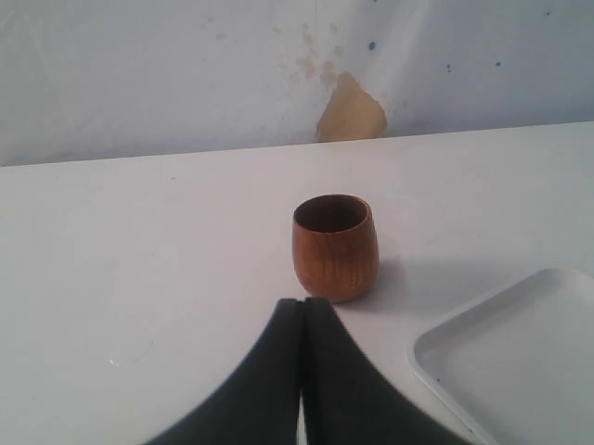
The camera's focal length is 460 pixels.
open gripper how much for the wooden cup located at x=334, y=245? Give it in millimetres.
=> 72 mm.
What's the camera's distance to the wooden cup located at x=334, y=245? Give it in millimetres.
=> 359 mm.
